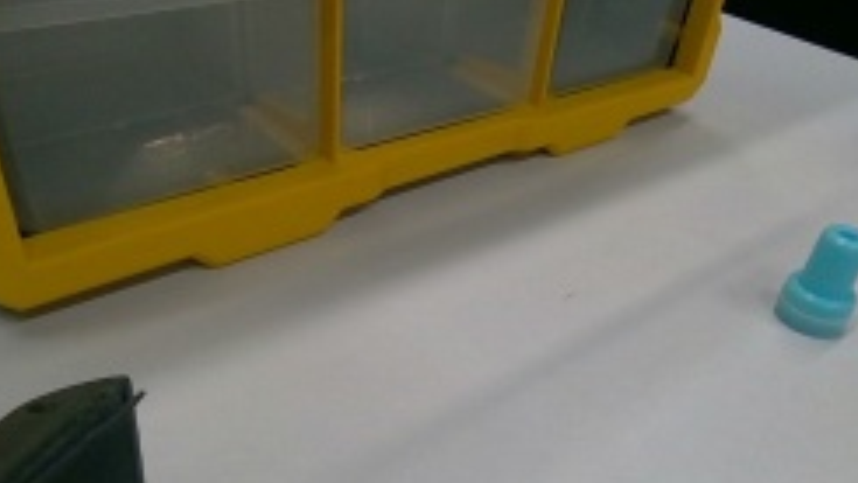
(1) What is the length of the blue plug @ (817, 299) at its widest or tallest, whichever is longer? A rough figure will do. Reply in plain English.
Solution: A ruler laid along the blue plug @ (817, 299) would read about 4cm.
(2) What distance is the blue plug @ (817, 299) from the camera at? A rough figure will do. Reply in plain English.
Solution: Seen from the camera, the blue plug @ (817, 299) lies at a depth of 28cm.
